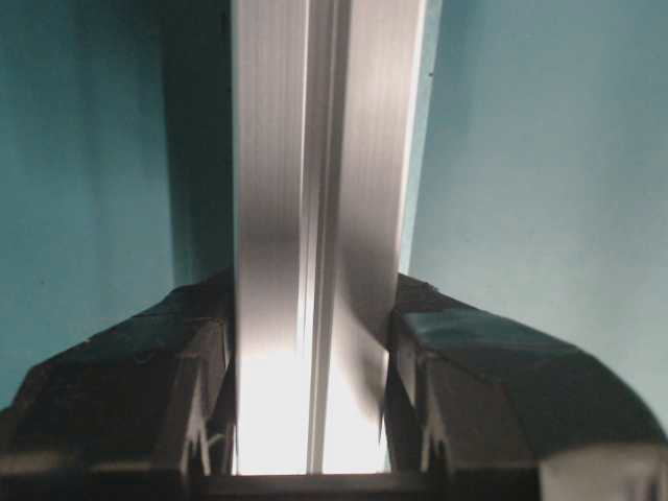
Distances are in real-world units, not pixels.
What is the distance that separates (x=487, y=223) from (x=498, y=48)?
0.165ft

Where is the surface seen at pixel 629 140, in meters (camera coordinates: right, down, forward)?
(0.087, -0.030, 0.186)

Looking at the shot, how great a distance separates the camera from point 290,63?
0.104 m

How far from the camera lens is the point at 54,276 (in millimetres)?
203

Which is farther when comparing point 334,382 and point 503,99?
point 503,99

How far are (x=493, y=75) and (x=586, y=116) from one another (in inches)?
1.14

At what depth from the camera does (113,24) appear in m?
0.175

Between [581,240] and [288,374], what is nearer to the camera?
[288,374]

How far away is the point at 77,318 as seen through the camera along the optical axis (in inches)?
8.17

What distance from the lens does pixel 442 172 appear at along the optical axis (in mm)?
191

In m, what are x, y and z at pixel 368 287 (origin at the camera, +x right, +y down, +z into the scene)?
(0.008, 0.007, 0.117)

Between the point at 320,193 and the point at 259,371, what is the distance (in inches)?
1.35

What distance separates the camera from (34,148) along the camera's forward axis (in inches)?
7.39

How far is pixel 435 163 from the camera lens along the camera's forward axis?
0.191m

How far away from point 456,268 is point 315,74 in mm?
111

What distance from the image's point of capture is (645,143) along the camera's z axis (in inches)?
7.35

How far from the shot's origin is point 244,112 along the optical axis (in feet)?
0.347

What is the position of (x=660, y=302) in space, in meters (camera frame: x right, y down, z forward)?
(0.105, 0.017, 0.206)

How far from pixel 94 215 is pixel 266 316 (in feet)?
0.325

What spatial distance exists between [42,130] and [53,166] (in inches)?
0.41

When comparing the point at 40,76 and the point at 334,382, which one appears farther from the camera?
the point at 40,76
